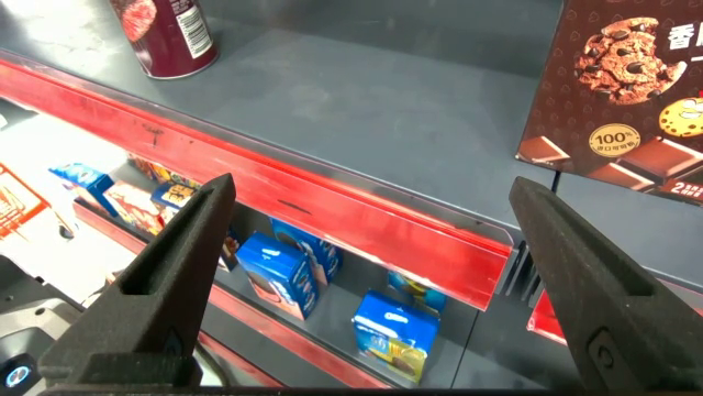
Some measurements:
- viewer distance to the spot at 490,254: 18cm.
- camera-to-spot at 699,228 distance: 17cm.
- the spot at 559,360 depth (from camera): 51cm.
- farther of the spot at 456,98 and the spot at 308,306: The spot at 308,306.
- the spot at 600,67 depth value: 16cm.
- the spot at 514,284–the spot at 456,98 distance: 13cm.
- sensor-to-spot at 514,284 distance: 19cm.
